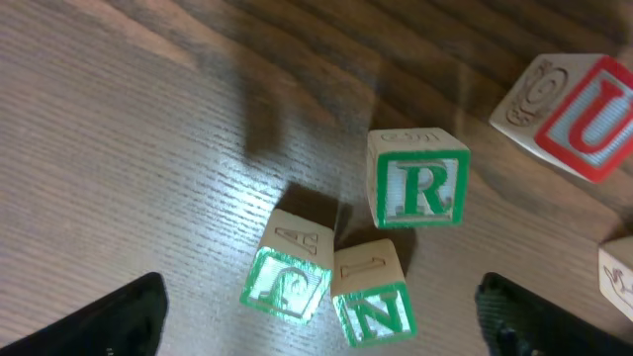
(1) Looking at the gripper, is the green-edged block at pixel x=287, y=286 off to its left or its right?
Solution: left
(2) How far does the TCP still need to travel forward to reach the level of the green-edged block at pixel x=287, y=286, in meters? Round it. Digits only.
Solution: 0.02
